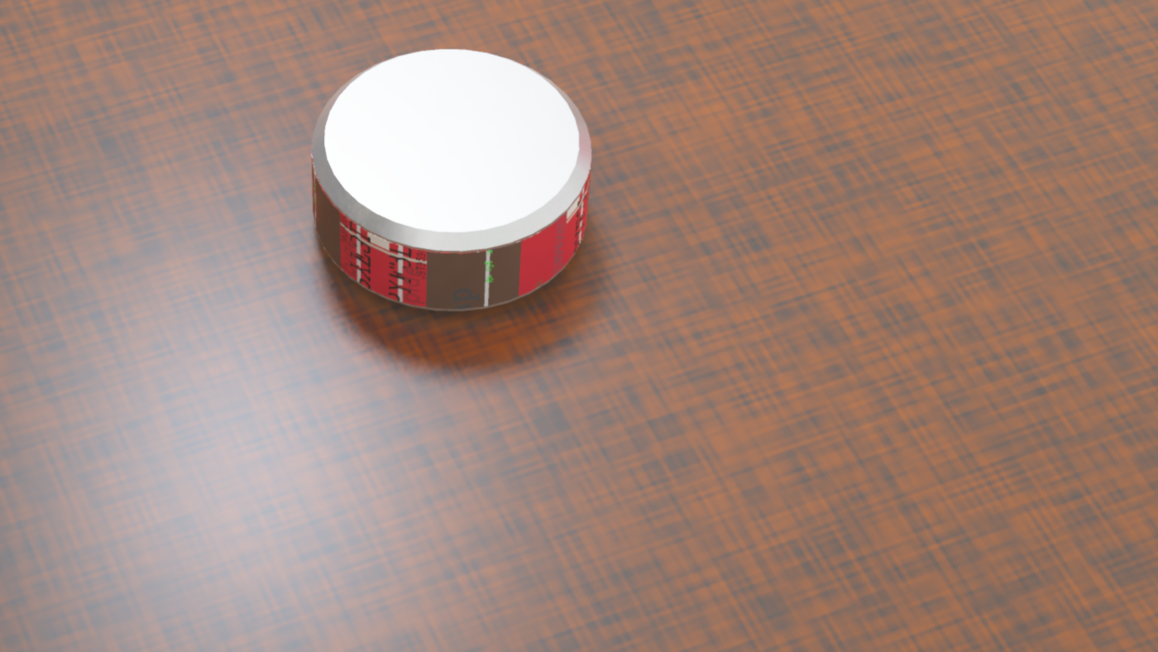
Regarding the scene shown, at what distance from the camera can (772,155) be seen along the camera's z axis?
100.9 cm

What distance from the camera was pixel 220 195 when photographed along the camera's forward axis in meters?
0.99

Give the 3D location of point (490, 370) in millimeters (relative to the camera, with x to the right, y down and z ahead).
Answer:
(-26, 13, 945)

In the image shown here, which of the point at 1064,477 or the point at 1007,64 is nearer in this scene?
the point at 1064,477

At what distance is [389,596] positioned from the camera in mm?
889

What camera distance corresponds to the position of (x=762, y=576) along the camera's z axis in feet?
2.95

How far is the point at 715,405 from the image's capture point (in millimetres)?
940

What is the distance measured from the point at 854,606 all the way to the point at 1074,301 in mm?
140

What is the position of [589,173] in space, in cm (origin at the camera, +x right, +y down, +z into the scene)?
(0.3, -4.6, 96.0)

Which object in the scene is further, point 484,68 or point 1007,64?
point 1007,64

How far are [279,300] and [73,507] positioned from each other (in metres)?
0.10

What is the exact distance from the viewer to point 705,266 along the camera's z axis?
97.7 cm

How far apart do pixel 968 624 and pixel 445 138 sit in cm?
21.6

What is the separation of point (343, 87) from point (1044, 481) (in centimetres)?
24.5

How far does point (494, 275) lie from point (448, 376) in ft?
0.11

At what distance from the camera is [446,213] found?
3.079ft

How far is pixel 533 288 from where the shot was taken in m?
0.96

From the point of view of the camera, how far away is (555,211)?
0.94 m

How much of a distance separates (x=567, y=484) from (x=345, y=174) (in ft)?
0.38

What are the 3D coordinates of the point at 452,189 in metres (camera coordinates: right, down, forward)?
(-0.038, -0.041, 0.945)
